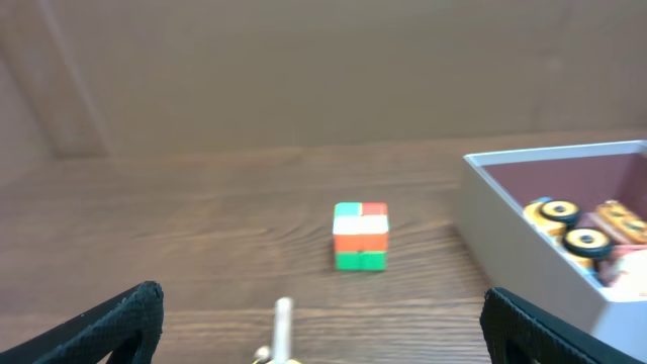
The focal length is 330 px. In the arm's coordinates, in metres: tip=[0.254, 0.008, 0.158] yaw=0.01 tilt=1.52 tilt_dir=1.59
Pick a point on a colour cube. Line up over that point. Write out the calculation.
Colour cube: pixel (360, 222)
Where the gripper would land: below the picture
Offset right in the picture ≈ 0.028 m
Offset up in the picture ≈ 0.191 m
Picture right, in the arm's axes = (cos(yaw), sin(yaw)) = (cos(0.01), sin(0.01)) = (1.000, 0.010)
Picture up, in the arm's axes = (-sin(yaw), cos(yaw)) = (-0.010, 1.000)
Move = offset right × picture right + offset up × picture up = 0.028 × (1.000, 0.010) + 0.191 × (-0.010, 1.000) = (0.026, 0.191) m
Target = tip + move = (0.254, 0.008) + (0.026, 0.191) = (0.280, 0.199) m
Length of the move = √(0.026² + 0.191²) = 0.193 m
Already lined up (within 0.02 m)? 0.193 ≥ 0.02, so no
